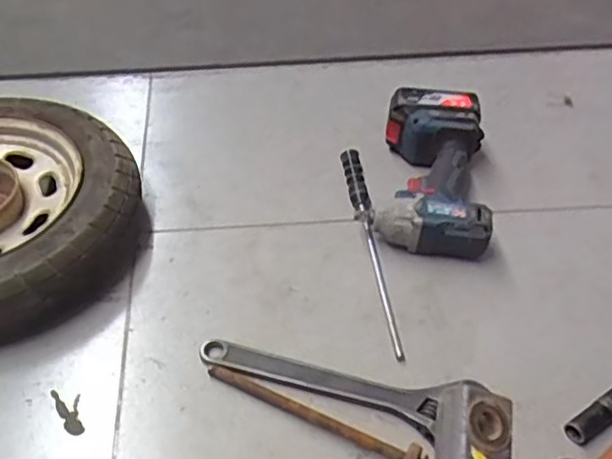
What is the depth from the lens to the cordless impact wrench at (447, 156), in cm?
77.9
